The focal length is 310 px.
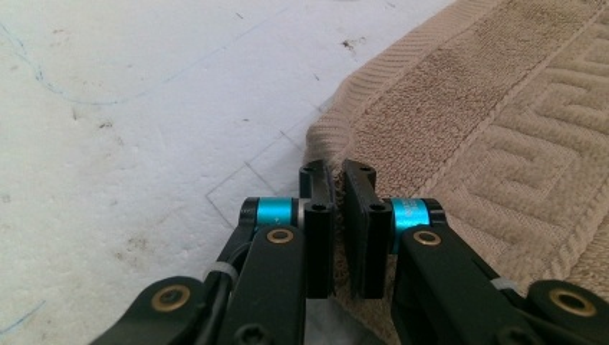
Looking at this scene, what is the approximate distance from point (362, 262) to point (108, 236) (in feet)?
0.29

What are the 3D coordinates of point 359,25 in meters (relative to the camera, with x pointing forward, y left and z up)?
(0.160, -0.028, 0.076)

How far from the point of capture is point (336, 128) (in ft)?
0.35

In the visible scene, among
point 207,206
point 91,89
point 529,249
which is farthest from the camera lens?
point 91,89

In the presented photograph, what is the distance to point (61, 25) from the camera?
152mm

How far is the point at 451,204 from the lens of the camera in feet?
0.32

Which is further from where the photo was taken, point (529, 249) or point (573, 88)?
point (573, 88)

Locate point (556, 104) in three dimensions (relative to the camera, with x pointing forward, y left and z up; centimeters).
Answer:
(12.3, -10.0, 2.7)

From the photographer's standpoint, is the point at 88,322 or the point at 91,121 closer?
the point at 88,322

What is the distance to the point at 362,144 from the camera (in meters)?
0.11

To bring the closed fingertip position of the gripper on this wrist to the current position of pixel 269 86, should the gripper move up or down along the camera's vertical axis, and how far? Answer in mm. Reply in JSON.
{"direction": "up", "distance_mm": 46}

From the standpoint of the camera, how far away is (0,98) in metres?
0.13

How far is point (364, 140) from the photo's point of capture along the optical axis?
4.21 inches

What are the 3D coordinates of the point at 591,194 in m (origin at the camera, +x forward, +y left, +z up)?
(0.097, -0.090, -0.007)

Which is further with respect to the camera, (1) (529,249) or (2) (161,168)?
(2) (161,168)

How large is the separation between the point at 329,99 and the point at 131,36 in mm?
102

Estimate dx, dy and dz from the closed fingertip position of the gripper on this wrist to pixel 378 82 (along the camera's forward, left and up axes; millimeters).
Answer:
(13, -20, 44)

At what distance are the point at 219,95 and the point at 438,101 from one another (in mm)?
91

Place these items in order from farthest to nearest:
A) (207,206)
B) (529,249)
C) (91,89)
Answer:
(91,89) > (207,206) > (529,249)

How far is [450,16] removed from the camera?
16.0cm

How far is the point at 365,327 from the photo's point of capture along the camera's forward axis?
8.3 cm

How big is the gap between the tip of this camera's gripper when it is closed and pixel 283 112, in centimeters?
4.2

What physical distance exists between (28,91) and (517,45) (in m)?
0.22

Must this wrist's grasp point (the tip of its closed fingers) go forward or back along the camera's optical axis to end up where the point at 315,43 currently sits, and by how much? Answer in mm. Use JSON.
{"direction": "forward", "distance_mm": 39}

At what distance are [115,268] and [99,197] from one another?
0.090 feet

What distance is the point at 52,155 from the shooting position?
119 mm

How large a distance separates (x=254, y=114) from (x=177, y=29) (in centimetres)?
6.6
